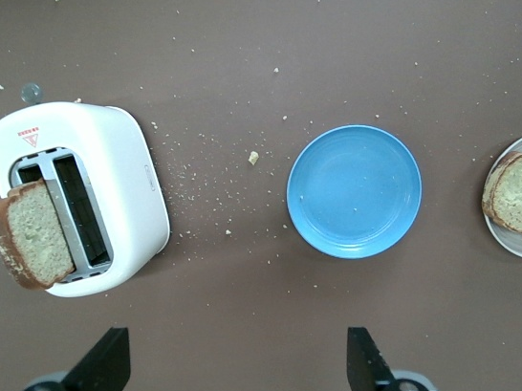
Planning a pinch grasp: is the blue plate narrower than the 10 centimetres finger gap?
no
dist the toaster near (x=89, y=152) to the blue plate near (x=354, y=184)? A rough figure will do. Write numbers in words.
thirty-six centimetres
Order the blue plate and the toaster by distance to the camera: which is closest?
the toaster
